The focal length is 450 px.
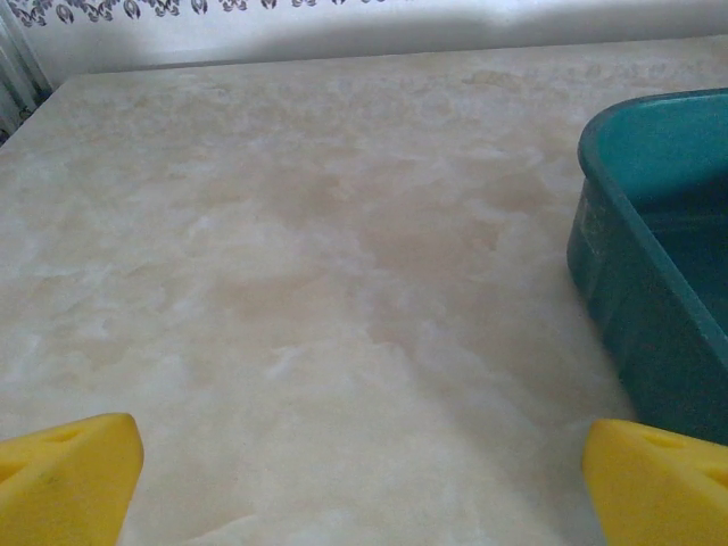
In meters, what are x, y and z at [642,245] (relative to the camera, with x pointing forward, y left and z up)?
(0.128, -0.083, 0.009)

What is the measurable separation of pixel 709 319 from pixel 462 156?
18.9 centimetres

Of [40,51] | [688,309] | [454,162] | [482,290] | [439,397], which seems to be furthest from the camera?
[40,51]

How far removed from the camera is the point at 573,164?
0.871ft

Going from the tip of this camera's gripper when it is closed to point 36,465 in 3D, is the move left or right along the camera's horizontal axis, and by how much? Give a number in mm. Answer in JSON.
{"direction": "left", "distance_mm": 51}

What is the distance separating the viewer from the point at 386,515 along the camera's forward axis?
0.144 metres

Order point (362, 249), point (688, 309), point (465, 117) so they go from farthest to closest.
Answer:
1. point (465, 117)
2. point (362, 249)
3. point (688, 309)

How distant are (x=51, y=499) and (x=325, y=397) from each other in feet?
0.363

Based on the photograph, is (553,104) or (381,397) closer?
(381,397)

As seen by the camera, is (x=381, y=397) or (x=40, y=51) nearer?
(x=381, y=397)

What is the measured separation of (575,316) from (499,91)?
0.209m

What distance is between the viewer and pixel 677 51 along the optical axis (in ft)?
1.177

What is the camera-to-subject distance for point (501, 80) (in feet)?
1.128

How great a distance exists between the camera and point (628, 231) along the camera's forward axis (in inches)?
5.28

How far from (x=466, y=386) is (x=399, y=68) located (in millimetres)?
290

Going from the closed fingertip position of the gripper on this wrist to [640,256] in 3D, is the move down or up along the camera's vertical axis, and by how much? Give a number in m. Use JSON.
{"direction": "up", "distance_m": 0.040}

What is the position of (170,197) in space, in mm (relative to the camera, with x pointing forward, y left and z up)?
(268, 112, 48)

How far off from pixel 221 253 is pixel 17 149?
8.27 inches

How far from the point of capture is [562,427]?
160 mm

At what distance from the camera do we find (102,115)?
347 millimetres

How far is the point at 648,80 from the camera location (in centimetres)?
33.0

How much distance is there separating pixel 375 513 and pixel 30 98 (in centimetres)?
47.5

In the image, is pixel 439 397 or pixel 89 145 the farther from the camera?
pixel 89 145

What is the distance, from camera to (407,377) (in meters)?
0.178

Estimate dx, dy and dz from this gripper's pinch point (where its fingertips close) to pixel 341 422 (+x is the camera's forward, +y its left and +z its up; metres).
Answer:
(0.073, 0.006, -0.020)

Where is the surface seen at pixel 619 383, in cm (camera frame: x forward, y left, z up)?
(17.0, -10.1, -4.1)

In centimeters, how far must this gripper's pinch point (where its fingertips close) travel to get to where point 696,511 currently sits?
5.7
